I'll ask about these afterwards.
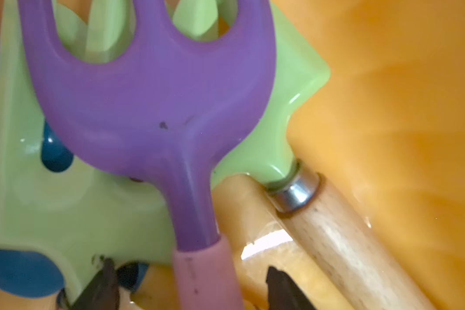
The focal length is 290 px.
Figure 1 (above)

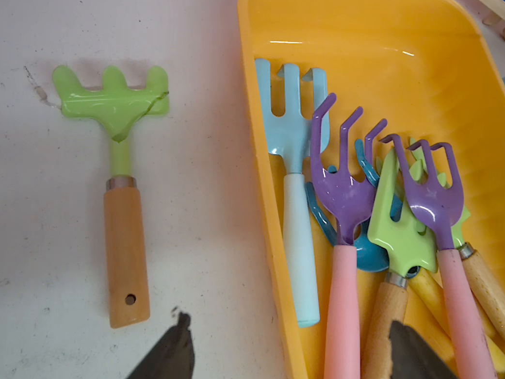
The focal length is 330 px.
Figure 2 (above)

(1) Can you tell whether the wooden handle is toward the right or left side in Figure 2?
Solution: Left.
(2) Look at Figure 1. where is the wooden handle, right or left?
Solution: Right.
